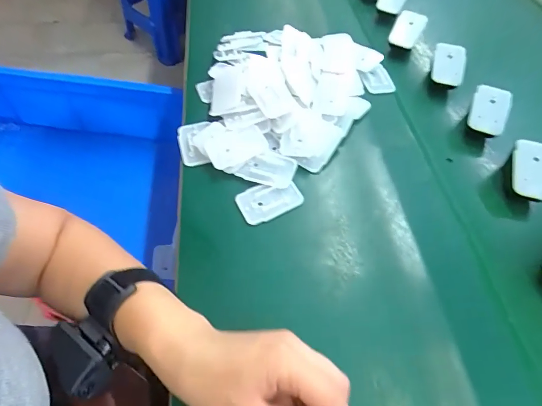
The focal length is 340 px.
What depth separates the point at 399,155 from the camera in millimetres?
411

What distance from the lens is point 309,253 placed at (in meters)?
0.345

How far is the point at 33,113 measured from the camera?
0.699m

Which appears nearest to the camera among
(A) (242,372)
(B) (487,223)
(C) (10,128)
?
(A) (242,372)

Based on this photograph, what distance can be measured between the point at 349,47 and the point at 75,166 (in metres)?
0.660

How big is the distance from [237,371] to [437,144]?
37.8cm

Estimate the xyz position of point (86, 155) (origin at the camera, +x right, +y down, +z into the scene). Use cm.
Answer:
(-42.1, -10.8, 76.8)

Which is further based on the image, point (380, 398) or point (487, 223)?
point (487, 223)

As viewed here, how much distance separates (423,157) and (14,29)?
5.872ft

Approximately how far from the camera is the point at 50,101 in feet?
2.210

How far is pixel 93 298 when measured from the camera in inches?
10.31

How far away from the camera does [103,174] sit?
2.625 feet

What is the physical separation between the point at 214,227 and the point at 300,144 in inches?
5.48

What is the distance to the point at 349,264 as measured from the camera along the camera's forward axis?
1.114ft

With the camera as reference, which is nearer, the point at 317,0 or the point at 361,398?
the point at 361,398

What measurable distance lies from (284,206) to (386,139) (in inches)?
6.35

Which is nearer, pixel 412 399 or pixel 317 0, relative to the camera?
pixel 412 399

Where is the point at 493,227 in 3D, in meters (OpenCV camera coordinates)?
(0.248, 0.027, 0.377)

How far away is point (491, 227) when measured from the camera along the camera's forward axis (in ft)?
1.237

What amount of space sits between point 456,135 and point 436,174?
83 millimetres

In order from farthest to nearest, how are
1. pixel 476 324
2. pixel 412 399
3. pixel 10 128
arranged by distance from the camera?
pixel 10 128 → pixel 476 324 → pixel 412 399

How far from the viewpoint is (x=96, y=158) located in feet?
2.534

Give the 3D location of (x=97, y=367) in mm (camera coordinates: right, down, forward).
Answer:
(-123, 117, 240)
